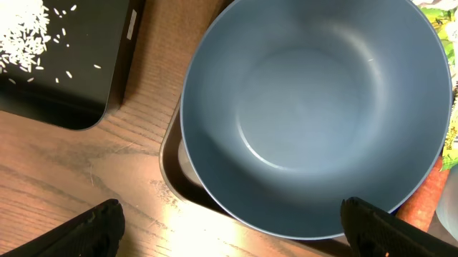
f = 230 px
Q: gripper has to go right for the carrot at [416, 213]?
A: Yes
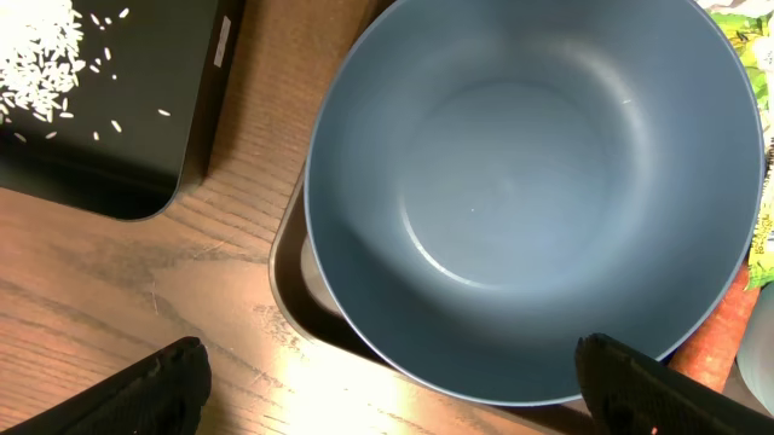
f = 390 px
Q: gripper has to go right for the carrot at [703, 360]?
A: Yes
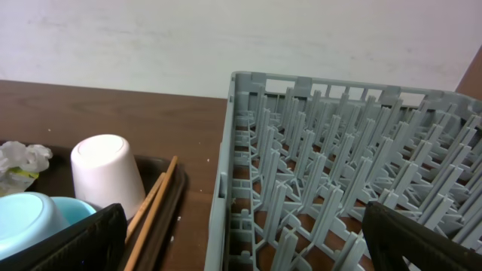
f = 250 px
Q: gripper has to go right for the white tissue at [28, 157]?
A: No
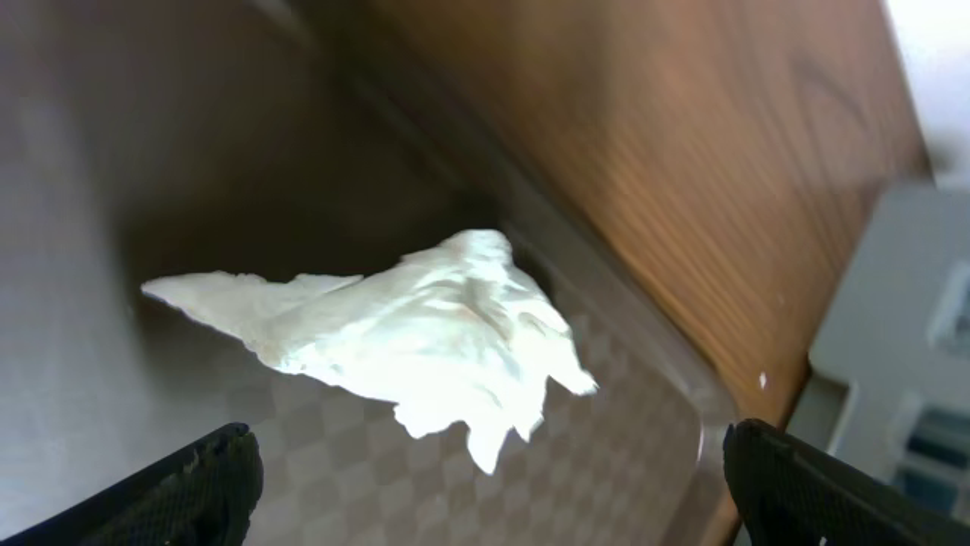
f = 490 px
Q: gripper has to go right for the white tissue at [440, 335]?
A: No
